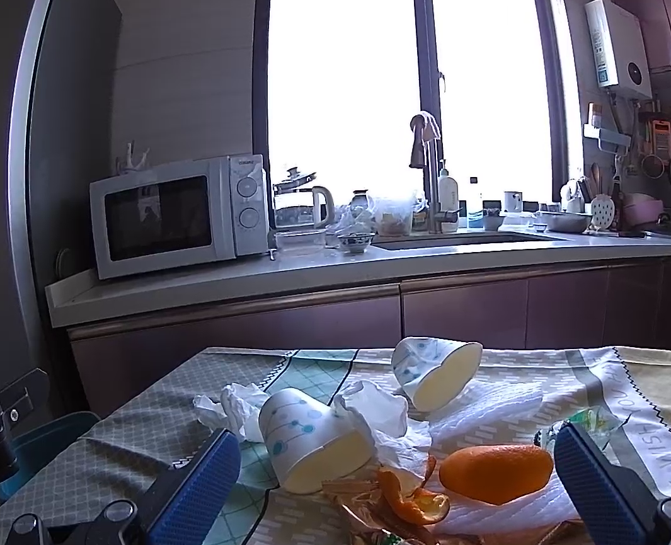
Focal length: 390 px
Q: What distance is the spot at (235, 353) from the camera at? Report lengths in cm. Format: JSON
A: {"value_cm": 52.4}
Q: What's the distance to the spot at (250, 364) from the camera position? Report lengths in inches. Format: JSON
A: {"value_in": 19.3}
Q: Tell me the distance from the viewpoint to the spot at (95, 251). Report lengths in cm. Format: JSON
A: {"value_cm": 81.7}
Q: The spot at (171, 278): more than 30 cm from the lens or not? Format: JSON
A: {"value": true}
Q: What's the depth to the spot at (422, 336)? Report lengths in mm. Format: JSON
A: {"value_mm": 802}
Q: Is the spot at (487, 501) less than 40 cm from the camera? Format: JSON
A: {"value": true}
